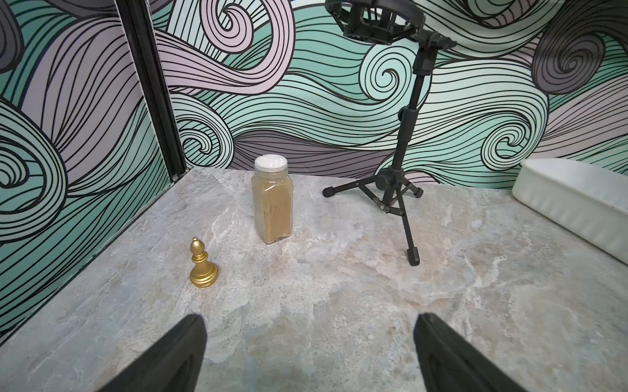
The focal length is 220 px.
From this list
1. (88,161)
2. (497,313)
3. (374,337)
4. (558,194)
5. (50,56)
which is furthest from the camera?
(558,194)

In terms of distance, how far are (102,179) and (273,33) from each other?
1.220ft

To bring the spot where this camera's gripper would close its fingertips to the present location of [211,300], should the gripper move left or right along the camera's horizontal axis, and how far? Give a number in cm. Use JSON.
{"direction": "left", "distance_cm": 10.7}

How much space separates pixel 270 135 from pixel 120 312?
14.86 inches

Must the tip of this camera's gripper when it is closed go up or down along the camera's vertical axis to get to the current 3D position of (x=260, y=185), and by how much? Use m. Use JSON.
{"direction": "up", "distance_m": 0.068}

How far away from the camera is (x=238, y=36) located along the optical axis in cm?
41.0

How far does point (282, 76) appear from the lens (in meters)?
0.44

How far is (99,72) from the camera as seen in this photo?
33.7 centimetres

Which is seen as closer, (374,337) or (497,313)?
(374,337)

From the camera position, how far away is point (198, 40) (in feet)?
1.36

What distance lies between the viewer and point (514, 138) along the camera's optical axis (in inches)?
18.66

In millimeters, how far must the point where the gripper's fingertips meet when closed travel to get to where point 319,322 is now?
144

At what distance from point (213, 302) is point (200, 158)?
0.39m

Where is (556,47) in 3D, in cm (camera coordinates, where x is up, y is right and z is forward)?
(26.0, 44.8, 39.9)

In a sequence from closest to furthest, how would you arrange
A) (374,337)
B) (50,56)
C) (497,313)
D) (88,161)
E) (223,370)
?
(223,370)
(374,337)
(497,313)
(50,56)
(88,161)

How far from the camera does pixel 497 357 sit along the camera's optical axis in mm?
209

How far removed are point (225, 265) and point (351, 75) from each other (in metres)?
0.39

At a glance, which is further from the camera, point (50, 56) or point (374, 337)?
point (50, 56)

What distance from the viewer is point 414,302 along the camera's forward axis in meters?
0.25

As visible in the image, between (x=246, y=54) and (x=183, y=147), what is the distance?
24.7 centimetres

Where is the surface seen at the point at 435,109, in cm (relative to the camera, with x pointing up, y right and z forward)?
(17.5, 26.2, 45.6)

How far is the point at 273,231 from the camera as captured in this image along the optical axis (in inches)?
12.26

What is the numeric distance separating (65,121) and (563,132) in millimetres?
879

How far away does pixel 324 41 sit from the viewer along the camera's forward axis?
0.41m

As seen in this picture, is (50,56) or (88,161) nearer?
(50,56)

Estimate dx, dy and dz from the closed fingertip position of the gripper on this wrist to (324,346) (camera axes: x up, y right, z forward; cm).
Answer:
(-7.8, 1.4, 11.0)

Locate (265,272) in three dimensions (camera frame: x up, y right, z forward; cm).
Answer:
(-8.3, -5.4, 27.0)
